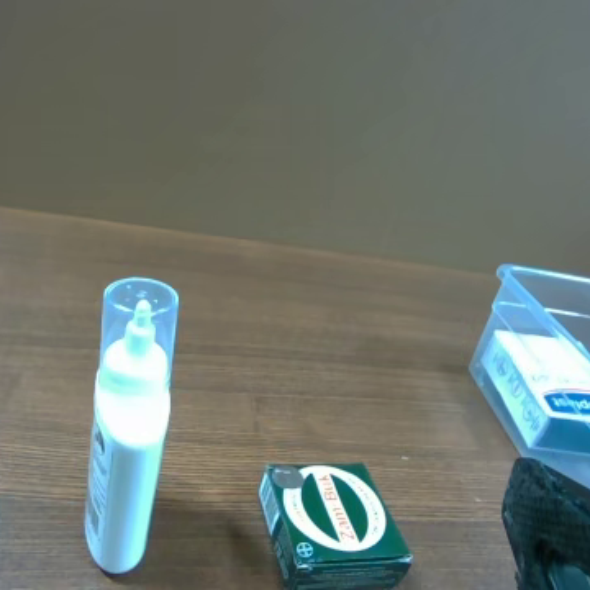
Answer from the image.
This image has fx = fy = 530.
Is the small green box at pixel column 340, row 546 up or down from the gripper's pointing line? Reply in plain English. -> For pointing at the small green box at pixel column 340, row 546, the required vertical shift in the gripper's frame is down.
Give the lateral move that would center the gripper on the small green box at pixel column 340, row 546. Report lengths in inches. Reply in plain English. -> The sideways correction needed to align the end effector with the small green box at pixel column 340, row 546 is 1.7 inches right.
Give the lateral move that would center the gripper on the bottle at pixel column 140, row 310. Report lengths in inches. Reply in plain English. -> The sideways correction needed to align the end effector with the bottle at pixel column 140, row 310 is 1.6 inches left.
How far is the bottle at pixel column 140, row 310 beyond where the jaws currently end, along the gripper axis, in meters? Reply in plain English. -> To be level with the bottle at pixel column 140, row 310, the gripper must still advance 0.101 meters.
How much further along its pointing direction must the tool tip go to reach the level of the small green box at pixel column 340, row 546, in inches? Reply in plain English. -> Depth-wise, along the approach, the small green box at pixel column 340, row 546 lies in front of the fingers by 4.3 inches.
